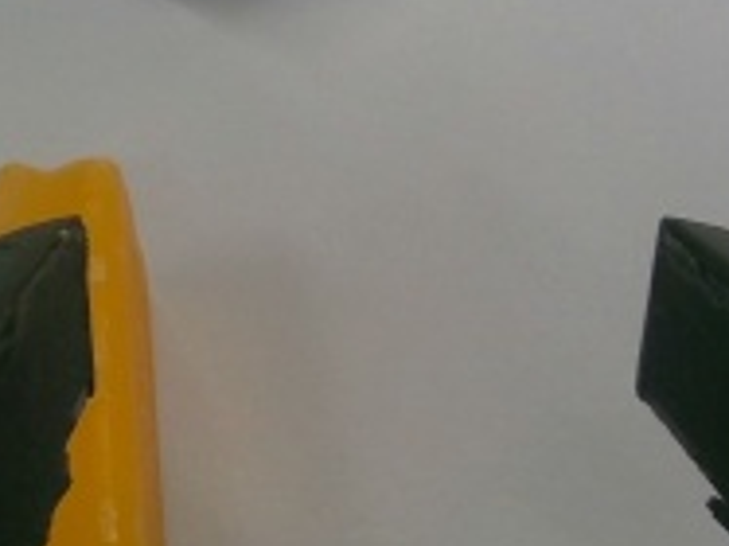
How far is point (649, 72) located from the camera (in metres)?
0.295

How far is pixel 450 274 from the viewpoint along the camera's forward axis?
0.831 ft

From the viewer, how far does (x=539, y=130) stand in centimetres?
28.0

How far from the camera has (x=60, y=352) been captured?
8.5 cm

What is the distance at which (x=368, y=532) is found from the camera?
0.218 metres

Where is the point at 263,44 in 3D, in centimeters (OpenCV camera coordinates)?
(-3.5, -7.9, 28.6)

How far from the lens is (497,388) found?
0.784ft

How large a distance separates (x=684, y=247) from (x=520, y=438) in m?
0.147

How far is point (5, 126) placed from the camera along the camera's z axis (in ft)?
0.864

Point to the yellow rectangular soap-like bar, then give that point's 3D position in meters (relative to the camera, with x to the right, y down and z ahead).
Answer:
[99, 442], at (-0.050, 0.032, 0.156)

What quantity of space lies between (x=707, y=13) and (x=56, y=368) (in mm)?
293

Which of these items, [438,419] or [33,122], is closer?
[438,419]

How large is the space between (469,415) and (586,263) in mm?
61

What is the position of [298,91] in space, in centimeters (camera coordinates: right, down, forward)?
(-2.2, -6.0, 27.8)

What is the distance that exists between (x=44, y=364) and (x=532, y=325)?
0.185m

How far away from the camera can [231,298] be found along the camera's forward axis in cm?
24.3

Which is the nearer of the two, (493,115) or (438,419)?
(438,419)

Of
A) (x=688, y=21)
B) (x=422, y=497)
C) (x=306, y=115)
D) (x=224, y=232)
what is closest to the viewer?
(x=422, y=497)
